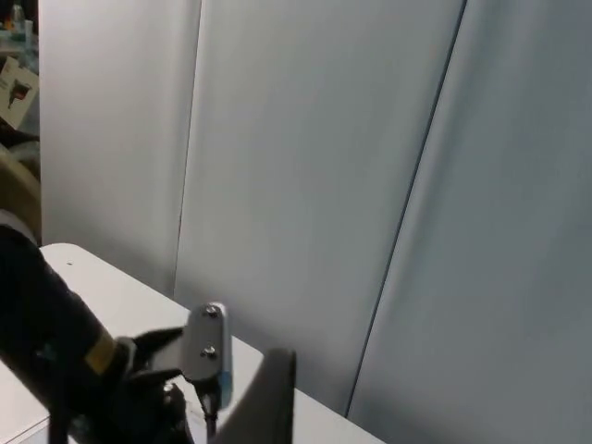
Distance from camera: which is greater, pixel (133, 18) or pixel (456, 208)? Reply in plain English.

It would be pixel (133, 18).

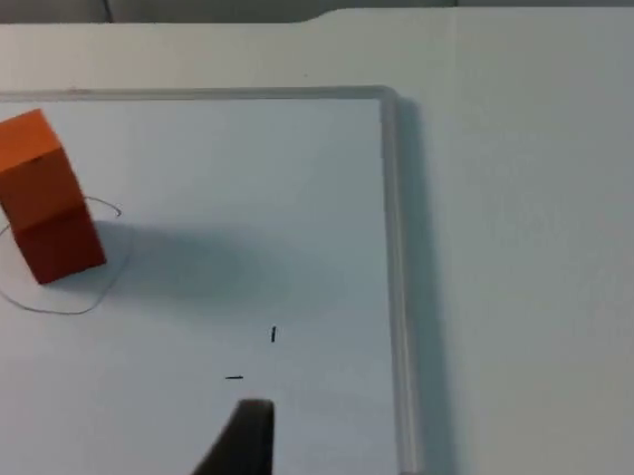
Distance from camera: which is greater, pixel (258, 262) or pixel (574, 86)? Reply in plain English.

It would be pixel (574, 86).

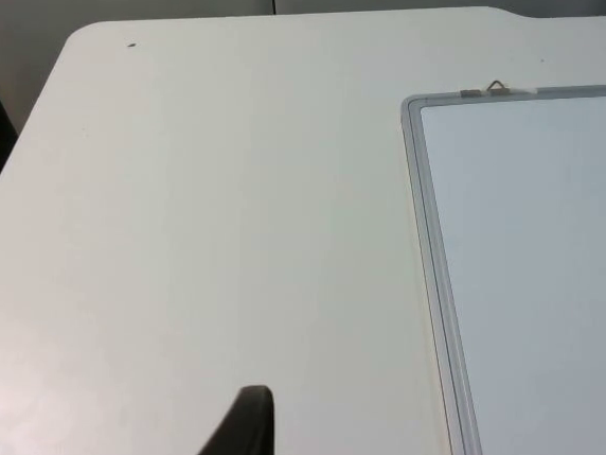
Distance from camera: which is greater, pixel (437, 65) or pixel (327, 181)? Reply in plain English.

It would be pixel (437, 65).

